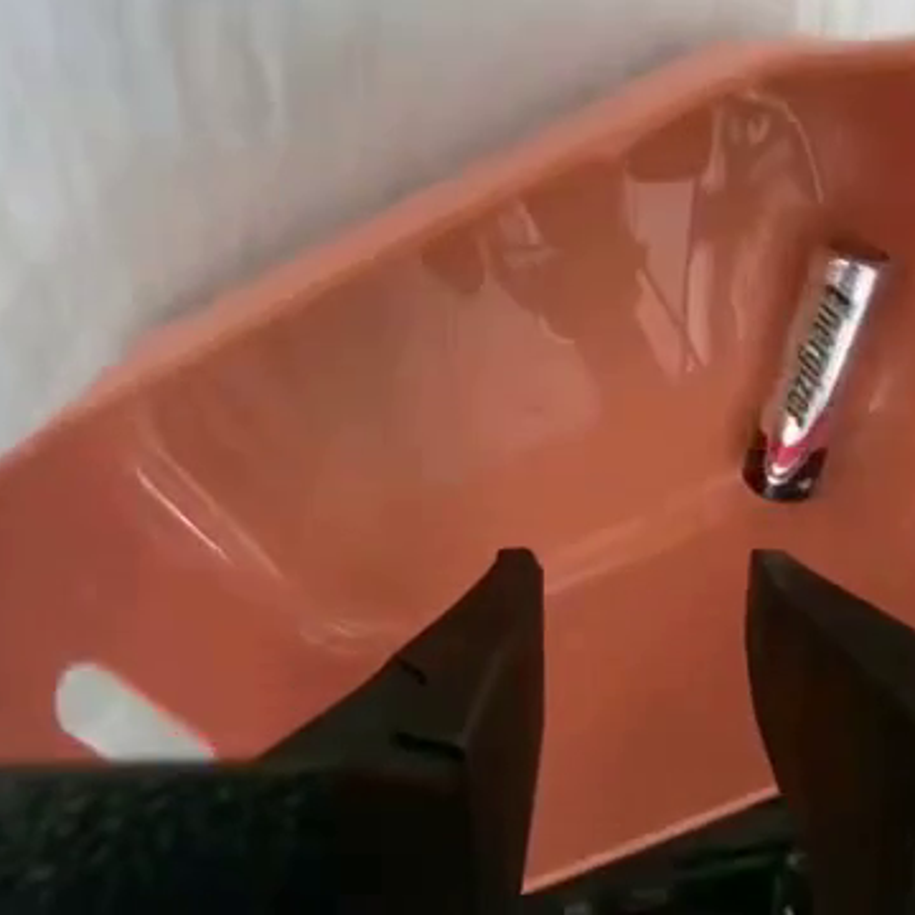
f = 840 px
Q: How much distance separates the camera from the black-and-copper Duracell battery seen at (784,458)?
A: 17.7 cm.
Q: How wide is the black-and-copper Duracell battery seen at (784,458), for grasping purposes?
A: 1.2 cm.
